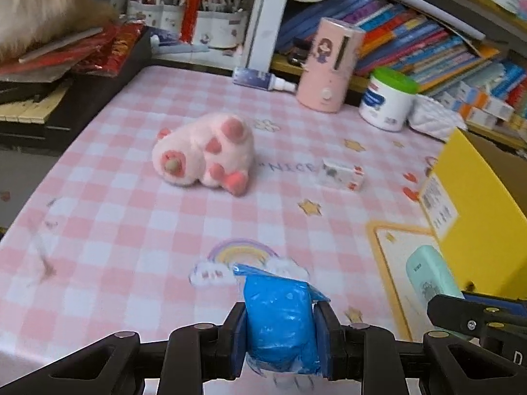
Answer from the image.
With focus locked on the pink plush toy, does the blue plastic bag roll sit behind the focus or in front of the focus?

in front of the focus

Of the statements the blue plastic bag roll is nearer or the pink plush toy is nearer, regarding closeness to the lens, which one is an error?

the pink plush toy is nearer

